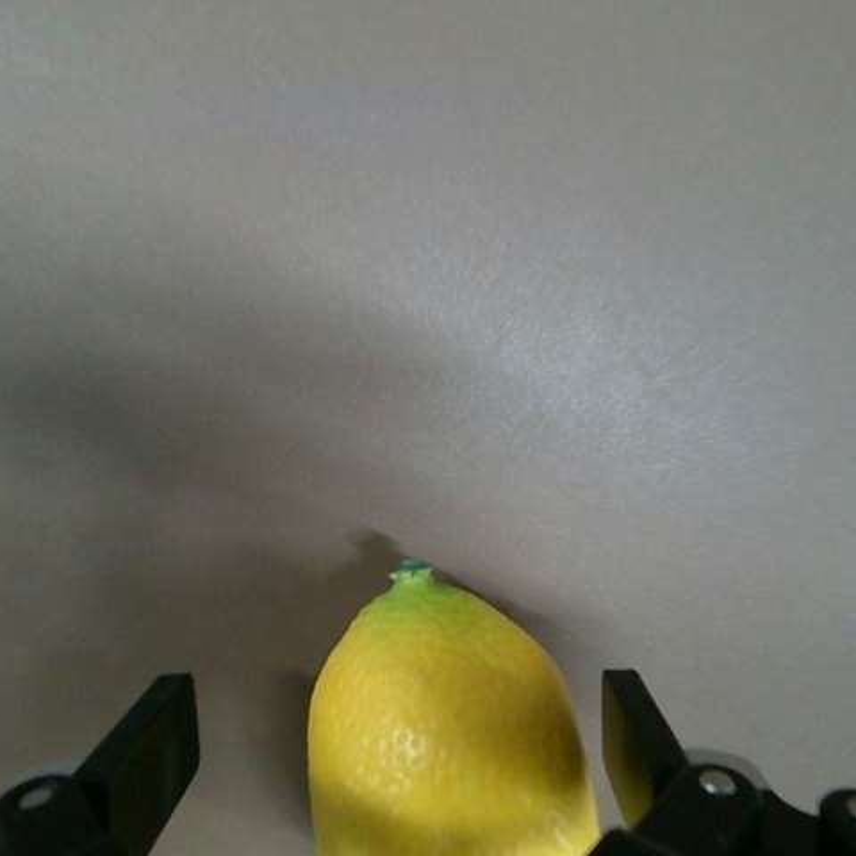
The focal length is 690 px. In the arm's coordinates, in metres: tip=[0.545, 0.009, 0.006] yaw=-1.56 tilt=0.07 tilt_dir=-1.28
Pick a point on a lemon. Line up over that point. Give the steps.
Lemon: at (444, 748)
Going straight down, the gripper lands at: (401, 682)
Offset right in the image ≈ 0.008 m
Offset up in the image ≈ 0.006 m (measured in the arm's xy plane; from this camera angle, the point appears below the landing spot)
Image right, in the arm's axes = (cos(yaw), sin(yaw)) = (cos(-1.56), sin(-1.56)) = (0.011, -1.000)
Image up, in the arm's axes = (-sin(yaw), cos(yaw)) = (1.000, 0.011)
Move = offset right * image right + offset up * image up = 0.008 * (0.011, -1.000) + 0.006 * (1.000, 0.011) = (0.006, -0.008) m
Goal = tip + move = (0.545, 0.009) + (0.006, -0.008) = (0.551, 0.001) m
Length of the move = sqrt(0.006^2 + (-0.008)^2) = 0.010 m
Lined up already (within 0.02 m)? 0.010 < 0.02, so yes
